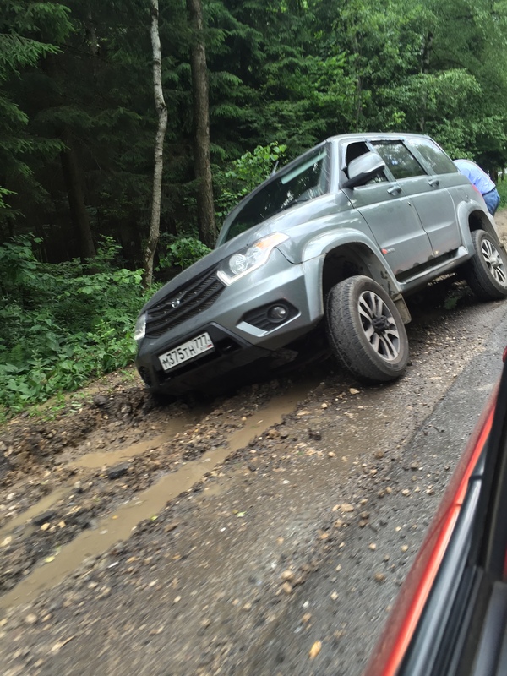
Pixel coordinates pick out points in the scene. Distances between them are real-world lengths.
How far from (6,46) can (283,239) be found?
17.0 ft

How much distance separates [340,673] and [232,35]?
47.2 feet

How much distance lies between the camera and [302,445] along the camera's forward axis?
2.90 m

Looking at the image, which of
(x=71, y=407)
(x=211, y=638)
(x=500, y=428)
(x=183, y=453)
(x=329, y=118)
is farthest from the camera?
(x=329, y=118)

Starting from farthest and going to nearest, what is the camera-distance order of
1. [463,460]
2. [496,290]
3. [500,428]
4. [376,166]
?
[496,290]
[376,166]
[463,460]
[500,428]

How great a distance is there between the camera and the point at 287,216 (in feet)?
11.4

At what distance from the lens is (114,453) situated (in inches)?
133

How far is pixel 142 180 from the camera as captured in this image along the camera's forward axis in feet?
38.5

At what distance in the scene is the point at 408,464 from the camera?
2.50 metres

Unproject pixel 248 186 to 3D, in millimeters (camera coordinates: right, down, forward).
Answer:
(-96, -3122, 9914)

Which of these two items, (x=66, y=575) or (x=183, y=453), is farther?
(x=183, y=453)

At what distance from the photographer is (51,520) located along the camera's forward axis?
256 cm

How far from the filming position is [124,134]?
10984mm

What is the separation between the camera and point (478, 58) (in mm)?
21547

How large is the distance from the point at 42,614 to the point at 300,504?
1.17 metres

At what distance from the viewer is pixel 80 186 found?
11.5 m

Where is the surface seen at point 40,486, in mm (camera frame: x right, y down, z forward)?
(-1342, 933, 3029)

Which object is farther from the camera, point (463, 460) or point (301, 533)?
point (301, 533)

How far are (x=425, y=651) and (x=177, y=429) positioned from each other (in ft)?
10.2

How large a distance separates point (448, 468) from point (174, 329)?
2.01m

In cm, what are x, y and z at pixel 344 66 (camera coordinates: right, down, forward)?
(265, -793, 1406)

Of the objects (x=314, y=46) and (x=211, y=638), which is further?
(x=314, y=46)

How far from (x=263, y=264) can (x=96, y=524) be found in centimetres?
184
